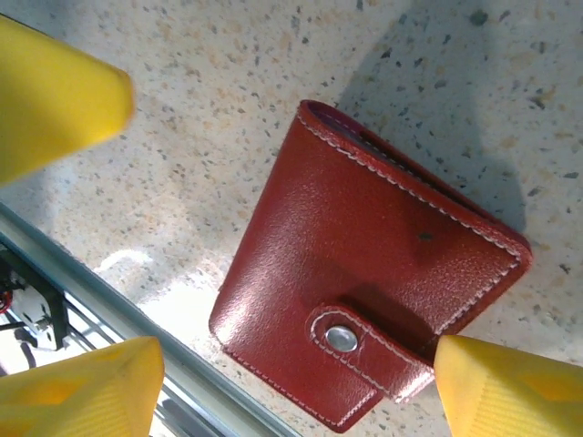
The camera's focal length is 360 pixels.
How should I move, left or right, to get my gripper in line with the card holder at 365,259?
Right.
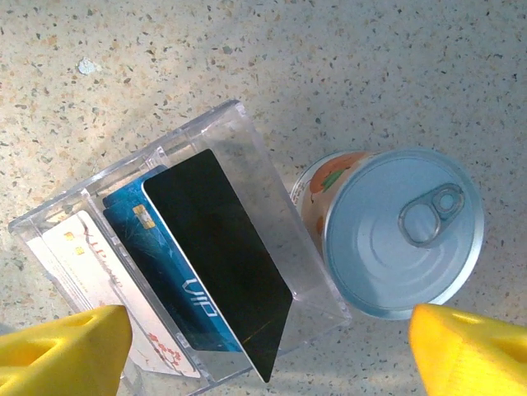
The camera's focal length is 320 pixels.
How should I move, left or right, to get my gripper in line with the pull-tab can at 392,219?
Right.
